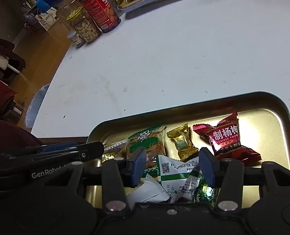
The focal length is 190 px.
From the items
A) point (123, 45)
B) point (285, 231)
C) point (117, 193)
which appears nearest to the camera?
point (285, 231)

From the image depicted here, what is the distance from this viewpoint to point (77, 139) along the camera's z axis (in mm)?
406

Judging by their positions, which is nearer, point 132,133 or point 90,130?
point 132,133

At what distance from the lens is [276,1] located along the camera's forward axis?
0.993 ft

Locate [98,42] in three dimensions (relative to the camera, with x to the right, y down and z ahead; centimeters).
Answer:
(-15.3, -23.4, 56.8)

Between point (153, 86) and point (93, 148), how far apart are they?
7.66 inches

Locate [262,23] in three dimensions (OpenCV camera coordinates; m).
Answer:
(0.233, -0.190, 0.297)

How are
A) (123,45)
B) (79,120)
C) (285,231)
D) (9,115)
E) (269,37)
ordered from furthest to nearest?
(9,115), (123,45), (79,120), (269,37), (285,231)

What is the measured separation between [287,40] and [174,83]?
23.1 cm

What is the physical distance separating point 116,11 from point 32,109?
0.527 m

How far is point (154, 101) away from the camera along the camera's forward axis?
336mm

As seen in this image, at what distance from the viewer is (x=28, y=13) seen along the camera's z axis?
9.013 ft

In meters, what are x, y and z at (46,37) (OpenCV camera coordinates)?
(-1.490, -1.112, 2.356)

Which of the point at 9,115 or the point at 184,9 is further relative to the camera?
the point at 9,115

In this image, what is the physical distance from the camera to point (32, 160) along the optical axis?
11.9 centimetres

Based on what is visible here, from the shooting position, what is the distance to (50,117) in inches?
19.72

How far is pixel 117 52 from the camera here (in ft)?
1.575

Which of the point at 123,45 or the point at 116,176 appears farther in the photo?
the point at 123,45

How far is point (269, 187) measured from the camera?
0.059m

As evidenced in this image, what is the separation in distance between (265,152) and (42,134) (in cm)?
52.1

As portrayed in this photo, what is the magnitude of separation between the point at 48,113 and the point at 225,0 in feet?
1.894

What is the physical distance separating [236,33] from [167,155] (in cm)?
26.7

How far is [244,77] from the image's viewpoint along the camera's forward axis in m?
0.269
